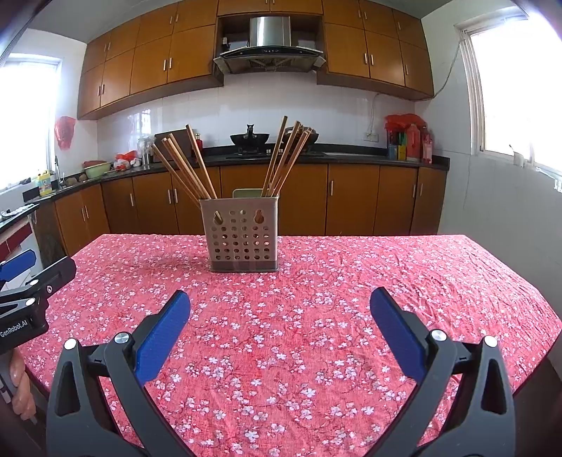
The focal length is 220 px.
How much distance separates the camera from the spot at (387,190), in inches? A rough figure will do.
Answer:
60 in.
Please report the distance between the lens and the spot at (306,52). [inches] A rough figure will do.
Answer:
48 in.
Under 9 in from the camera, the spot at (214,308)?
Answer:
No.
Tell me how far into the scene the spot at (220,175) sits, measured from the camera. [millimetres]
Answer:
1435 mm.
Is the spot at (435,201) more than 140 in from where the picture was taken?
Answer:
No.
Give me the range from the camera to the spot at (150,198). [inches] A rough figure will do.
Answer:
57 in.
